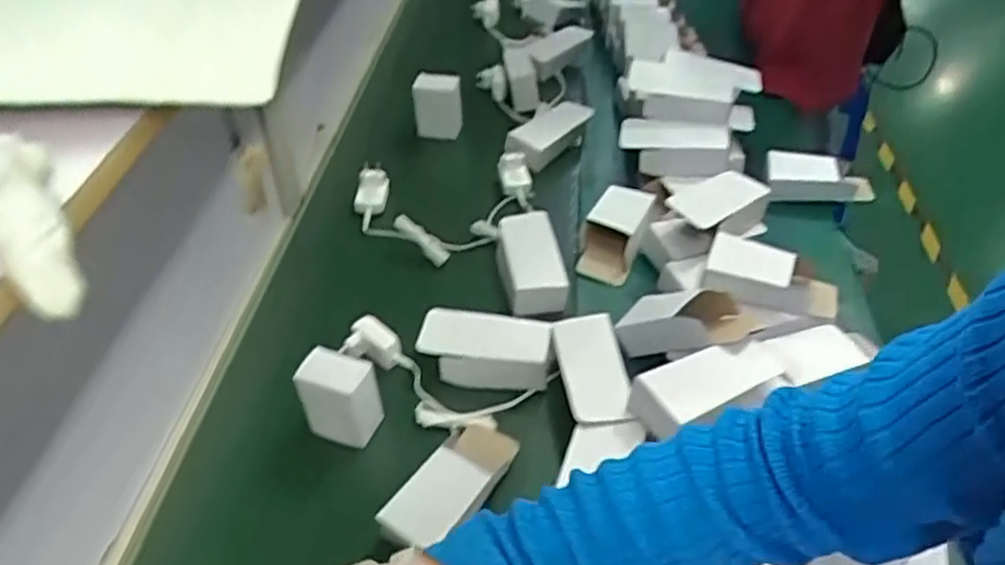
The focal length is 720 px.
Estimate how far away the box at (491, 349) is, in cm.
81.3
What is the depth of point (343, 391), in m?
0.708
